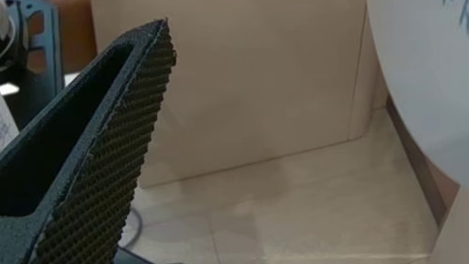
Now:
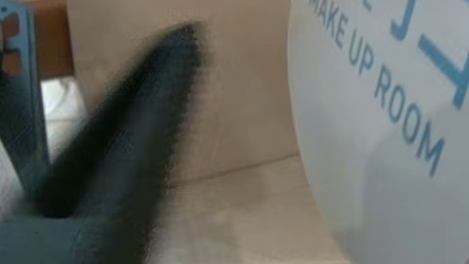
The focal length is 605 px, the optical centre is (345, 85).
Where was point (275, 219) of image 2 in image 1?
[295, 212]
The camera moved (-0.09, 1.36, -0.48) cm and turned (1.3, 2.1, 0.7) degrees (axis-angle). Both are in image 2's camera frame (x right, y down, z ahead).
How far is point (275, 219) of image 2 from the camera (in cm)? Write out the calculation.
Match in image 1: (295, 212)
Lens distortion: small
With the camera's turn undone = (295, 212) rotated by (-1.3, -2.1, -0.7) degrees = (274, 228)
Shift in y = 228 - 219 = 9 px, too small to triangulate
Depth ~ 104.7 cm
